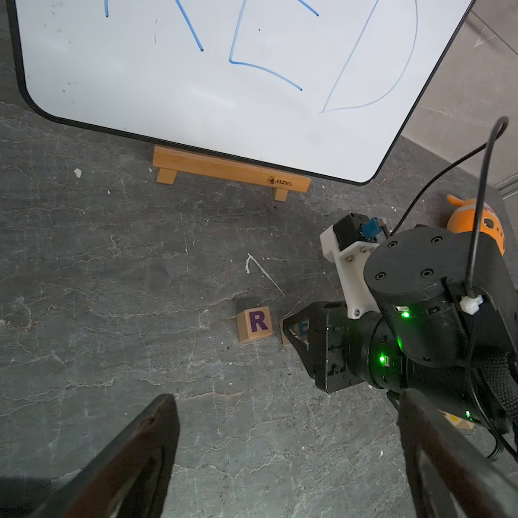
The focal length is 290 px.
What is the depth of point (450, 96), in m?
0.610
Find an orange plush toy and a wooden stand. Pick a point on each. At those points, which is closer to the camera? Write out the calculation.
Orange plush toy: at (459, 223), depth ≈ 55.3 cm
Wooden stand: at (172, 160), depth ≈ 30.4 cm
Comparison: 30.4 < 55.3
Answer: wooden stand
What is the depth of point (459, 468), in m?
0.063
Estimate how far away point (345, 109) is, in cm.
35.6
